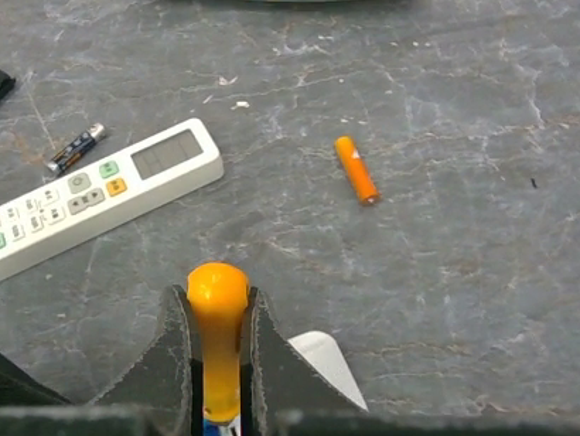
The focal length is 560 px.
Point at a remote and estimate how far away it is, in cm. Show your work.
Position in the image: (157, 170)
Edges: (78, 172), (105, 231)
Size in pixels = √((105 − 78)² + (231 − 172)²) = 65 px
True size ≈ 3.6 cm
Depth = focal length × true size / size in pixels = 560 × 3.6 / 65 = 31.0 cm
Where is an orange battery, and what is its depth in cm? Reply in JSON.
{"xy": [345, 152], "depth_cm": 30.2}
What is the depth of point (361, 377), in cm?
24.9
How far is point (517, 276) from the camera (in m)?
0.26
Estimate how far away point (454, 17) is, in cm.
35.5
